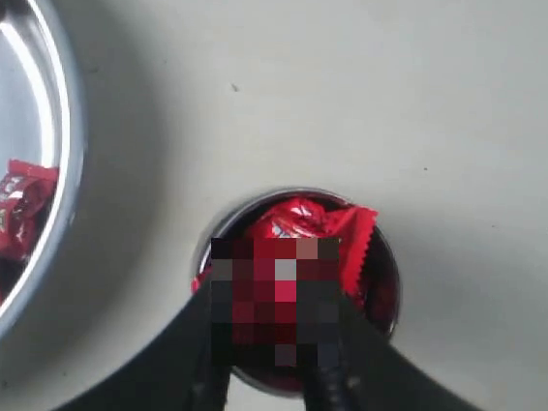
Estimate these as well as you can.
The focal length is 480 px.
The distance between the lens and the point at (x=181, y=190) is 9.0 inches.
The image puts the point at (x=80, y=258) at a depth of 8.8 inches.
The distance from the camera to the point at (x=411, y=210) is 9.6 inches.
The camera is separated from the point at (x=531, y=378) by 9.7 inches.
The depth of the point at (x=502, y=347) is 9.7 inches.
